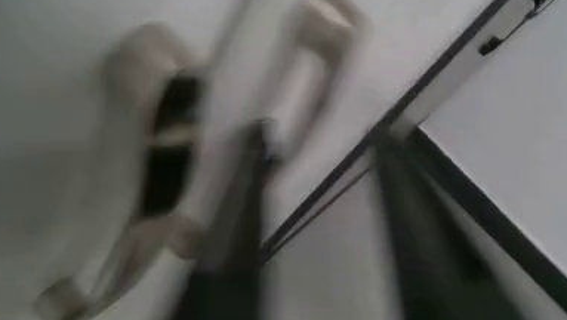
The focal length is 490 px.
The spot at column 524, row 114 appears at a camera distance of 0.758 m.
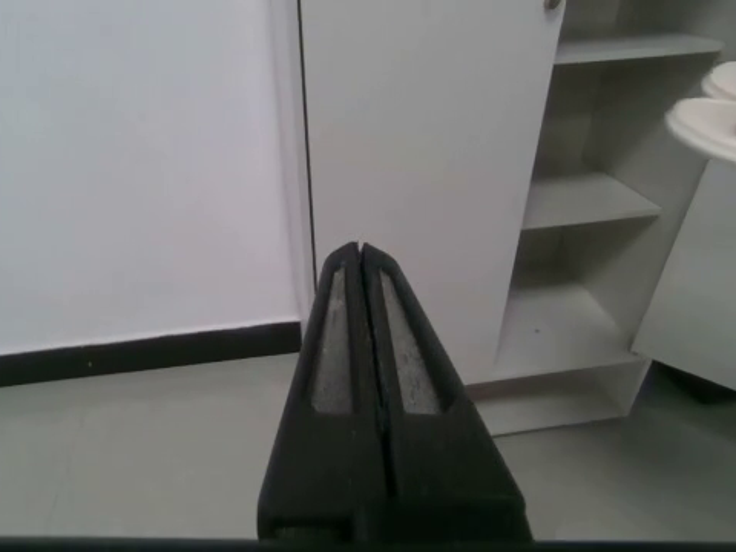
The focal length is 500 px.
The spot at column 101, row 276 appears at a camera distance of 0.699 m.
